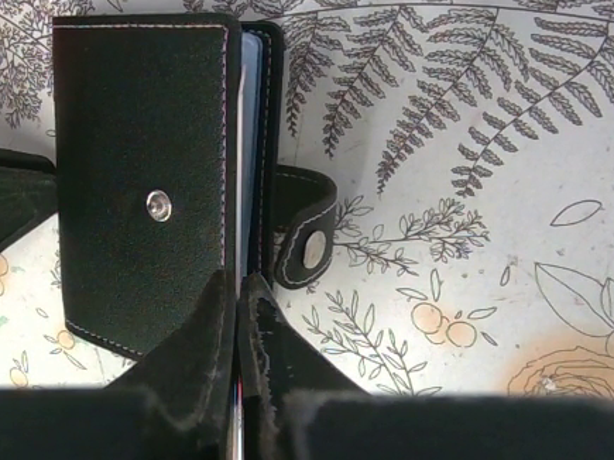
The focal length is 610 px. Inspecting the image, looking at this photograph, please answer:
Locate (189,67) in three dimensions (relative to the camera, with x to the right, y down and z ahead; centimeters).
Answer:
(-3.0, -4.1, 15.1)

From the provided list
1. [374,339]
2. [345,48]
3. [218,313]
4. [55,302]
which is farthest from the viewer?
[55,302]

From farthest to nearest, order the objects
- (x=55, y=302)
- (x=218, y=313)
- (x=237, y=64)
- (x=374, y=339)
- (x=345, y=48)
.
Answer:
(x=55, y=302)
(x=374, y=339)
(x=345, y=48)
(x=237, y=64)
(x=218, y=313)

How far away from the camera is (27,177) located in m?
0.190

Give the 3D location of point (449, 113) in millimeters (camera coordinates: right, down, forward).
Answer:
(38, -31, 167)

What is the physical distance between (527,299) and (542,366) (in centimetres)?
2.0

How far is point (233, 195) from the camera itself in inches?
6.13

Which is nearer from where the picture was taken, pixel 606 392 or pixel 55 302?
pixel 606 392

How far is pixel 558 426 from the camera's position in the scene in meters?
0.035

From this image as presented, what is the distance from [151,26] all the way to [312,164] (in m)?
0.061

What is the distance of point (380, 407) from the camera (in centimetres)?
3.4

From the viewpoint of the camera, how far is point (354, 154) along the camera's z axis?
0.178 meters

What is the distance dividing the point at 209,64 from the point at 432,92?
0.199 ft

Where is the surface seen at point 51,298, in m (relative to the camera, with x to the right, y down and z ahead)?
(-0.100, 0.027, 0.232)

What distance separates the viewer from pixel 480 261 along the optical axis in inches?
6.91

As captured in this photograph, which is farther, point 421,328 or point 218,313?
point 421,328

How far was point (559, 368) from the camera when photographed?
0.177m

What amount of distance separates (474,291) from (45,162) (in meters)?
0.146

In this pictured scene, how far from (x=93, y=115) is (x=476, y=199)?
0.360 ft

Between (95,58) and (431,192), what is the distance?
101mm

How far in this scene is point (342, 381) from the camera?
85mm

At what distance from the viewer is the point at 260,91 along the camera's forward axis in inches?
6.29

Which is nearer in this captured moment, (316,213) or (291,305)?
(316,213)
